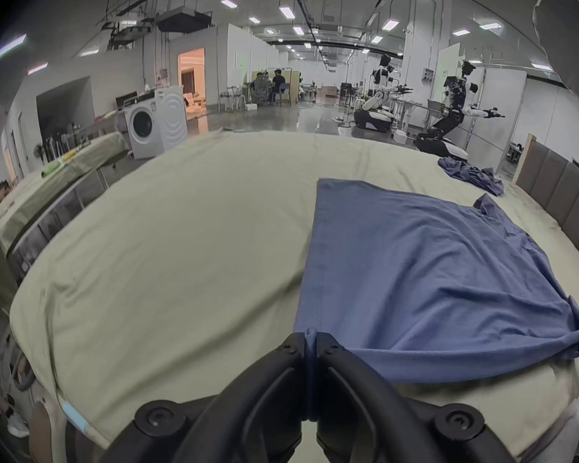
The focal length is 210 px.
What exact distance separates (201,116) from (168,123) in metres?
3.797

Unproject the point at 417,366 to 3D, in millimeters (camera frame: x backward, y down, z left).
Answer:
(-114, 102, -94)

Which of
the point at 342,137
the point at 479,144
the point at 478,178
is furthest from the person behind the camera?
the point at 479,144

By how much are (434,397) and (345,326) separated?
12.3 cm

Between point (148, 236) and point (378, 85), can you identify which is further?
point (378, 85)

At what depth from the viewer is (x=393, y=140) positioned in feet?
10.187

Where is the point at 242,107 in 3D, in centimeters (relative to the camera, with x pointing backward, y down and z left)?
(-558.1, -374.4, 150.1)

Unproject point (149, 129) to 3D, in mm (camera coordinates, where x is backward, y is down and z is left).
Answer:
(-2003, -1254, 1721)

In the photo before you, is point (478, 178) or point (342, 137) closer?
point (478, 178)

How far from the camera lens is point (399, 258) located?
24.0 centimetres

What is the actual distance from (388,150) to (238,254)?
2.656 feet

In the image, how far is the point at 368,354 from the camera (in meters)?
0.125

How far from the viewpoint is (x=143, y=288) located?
23.4 cm

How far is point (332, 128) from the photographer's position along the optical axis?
11.458ft

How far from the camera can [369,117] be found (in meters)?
3.374

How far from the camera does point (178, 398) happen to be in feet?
0.448

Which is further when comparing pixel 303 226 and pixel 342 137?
pixel 342 137

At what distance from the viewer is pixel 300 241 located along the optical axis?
309 millimetres

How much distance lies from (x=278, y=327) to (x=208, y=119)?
5756mm

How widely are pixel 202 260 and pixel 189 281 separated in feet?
0.130

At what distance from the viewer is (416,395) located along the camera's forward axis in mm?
129

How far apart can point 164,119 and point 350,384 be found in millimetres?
2850

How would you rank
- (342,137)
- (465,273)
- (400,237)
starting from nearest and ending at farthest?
(465,273), (400,237), (342,137)
